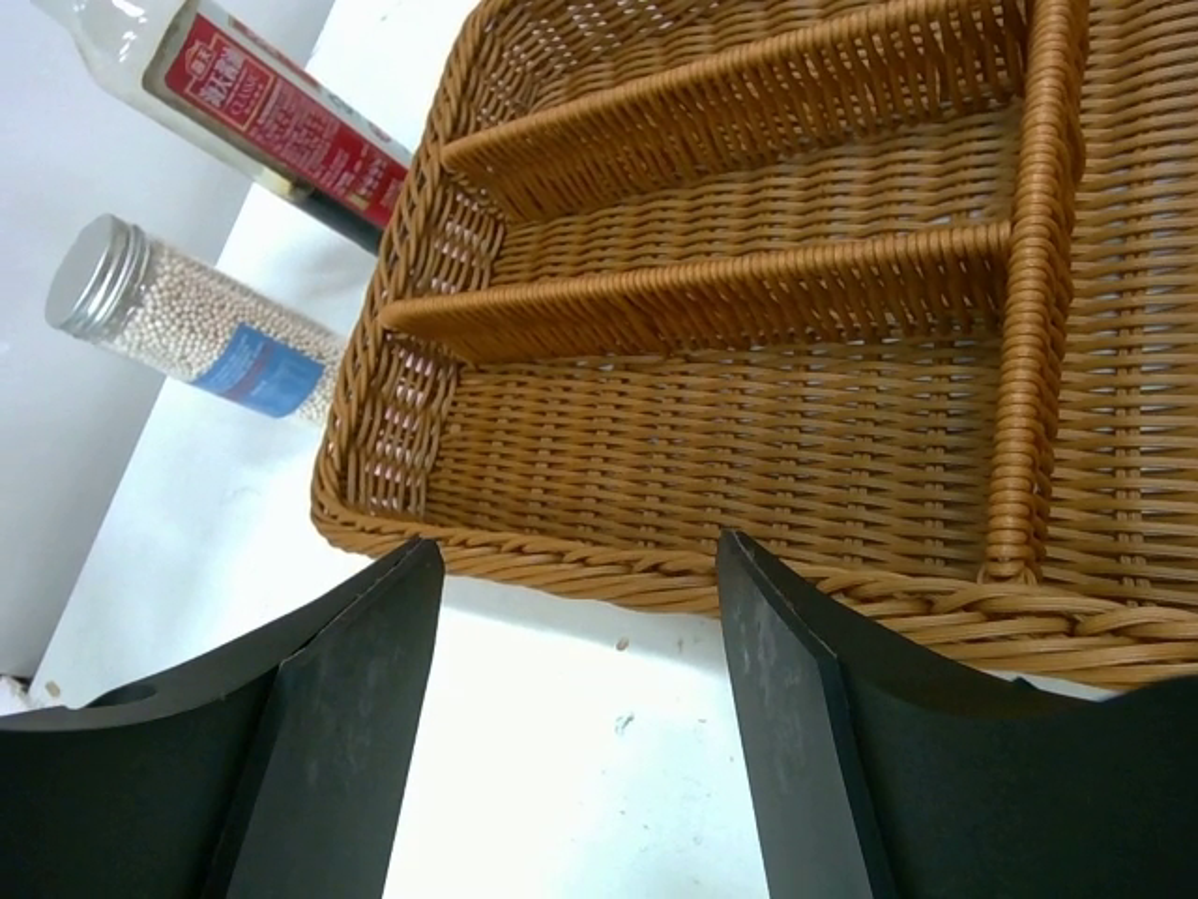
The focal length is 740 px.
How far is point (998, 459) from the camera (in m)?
0.158
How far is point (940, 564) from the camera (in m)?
0.212
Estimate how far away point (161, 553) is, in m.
0.520
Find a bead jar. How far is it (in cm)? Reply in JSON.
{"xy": [135, 298], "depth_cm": 32.4}
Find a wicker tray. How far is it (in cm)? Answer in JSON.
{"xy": [571, 476], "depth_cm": 30.1}
